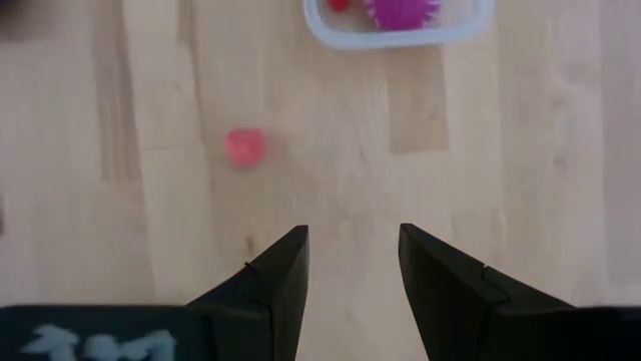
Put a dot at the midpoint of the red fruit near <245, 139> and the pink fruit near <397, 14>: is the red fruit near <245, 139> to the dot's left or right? left
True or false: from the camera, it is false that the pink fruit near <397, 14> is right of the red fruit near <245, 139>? false
